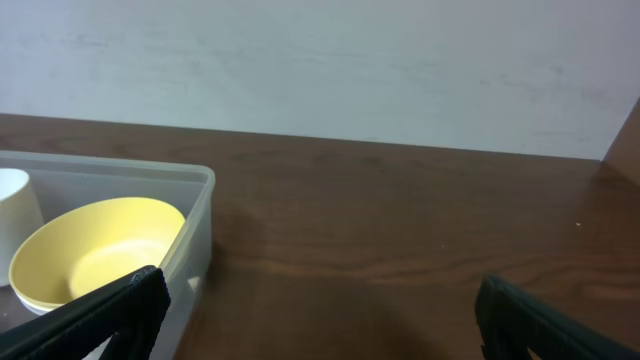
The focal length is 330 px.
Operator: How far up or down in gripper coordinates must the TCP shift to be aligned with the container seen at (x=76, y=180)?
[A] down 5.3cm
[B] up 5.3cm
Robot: A
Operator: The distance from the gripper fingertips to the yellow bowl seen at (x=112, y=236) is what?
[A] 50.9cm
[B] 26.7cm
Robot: B
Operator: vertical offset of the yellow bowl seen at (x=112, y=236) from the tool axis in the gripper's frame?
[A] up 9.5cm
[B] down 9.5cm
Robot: B
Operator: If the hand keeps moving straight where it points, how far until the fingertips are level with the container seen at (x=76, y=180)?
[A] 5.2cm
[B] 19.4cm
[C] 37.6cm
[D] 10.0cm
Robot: B
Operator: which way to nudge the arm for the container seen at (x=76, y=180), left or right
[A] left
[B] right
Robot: A
